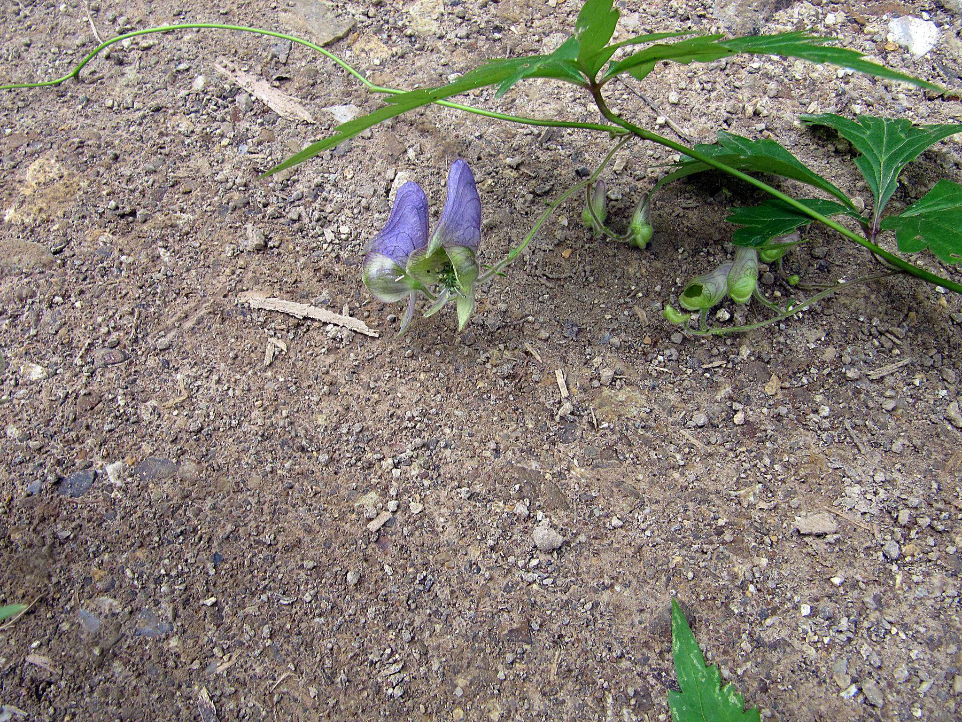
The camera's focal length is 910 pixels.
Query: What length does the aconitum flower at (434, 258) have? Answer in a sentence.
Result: I'd say 0.038 metres.
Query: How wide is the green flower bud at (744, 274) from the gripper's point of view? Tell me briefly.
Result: Around 0.006 metres across.
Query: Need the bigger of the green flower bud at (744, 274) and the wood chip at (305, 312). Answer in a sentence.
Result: I'd go with the wood chip.
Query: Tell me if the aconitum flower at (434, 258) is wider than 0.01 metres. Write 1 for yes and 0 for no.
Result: 1
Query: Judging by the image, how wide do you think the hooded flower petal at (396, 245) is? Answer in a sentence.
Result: My estimate is 0.011 metres.
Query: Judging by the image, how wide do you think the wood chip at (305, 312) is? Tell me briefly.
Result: Probably around 0.003 metres.
